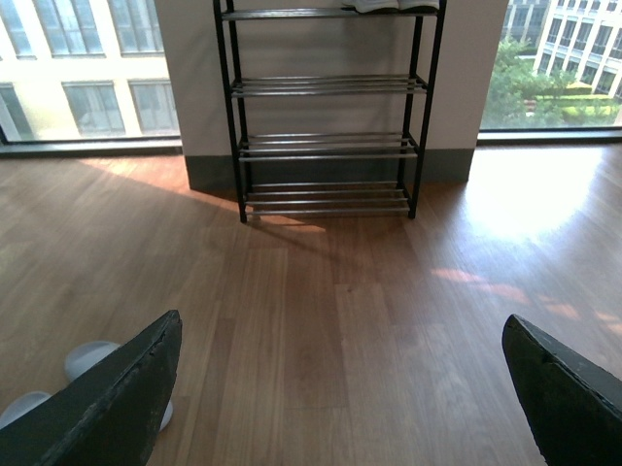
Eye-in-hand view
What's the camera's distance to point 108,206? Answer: Close to 47.1 in.
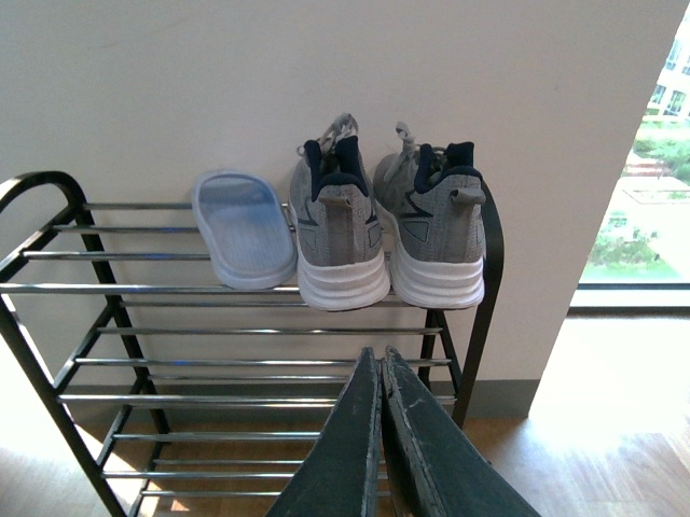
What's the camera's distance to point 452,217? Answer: Close to 11.2 in.
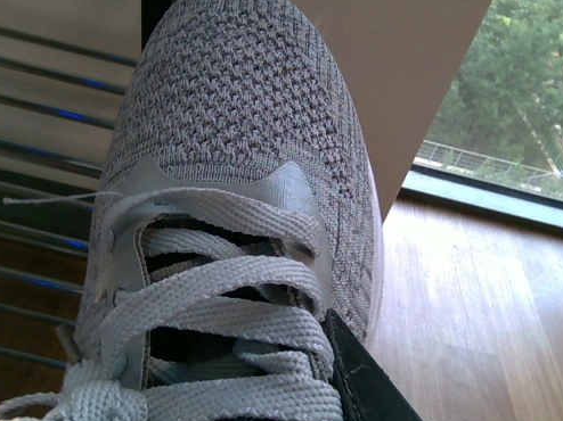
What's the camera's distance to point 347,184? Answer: Close to 5.0 in.
